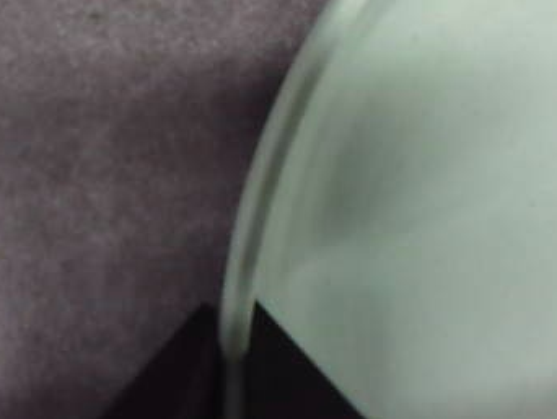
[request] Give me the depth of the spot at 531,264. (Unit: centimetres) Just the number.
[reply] 16.2
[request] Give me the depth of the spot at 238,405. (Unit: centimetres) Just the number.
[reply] 10.9
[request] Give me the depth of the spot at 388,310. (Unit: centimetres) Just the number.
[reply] 14.6
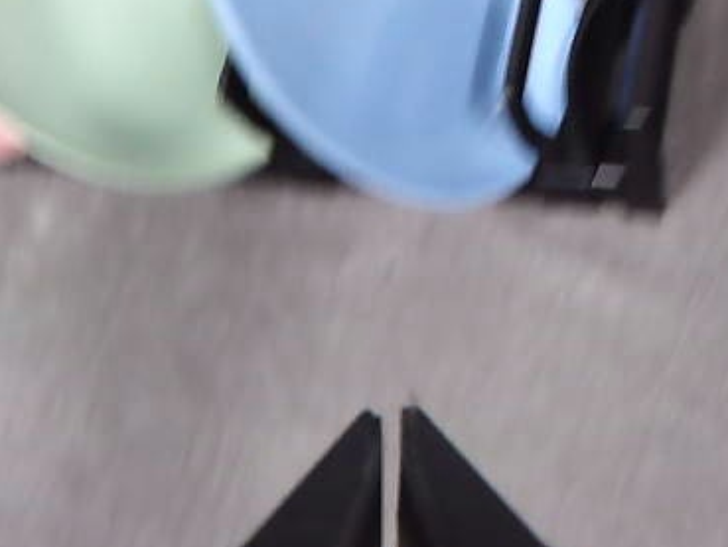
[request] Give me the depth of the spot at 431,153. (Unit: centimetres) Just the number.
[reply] 36.6
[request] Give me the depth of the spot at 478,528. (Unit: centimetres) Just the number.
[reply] 8.8
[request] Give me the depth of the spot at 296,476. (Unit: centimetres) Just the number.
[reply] 38.3
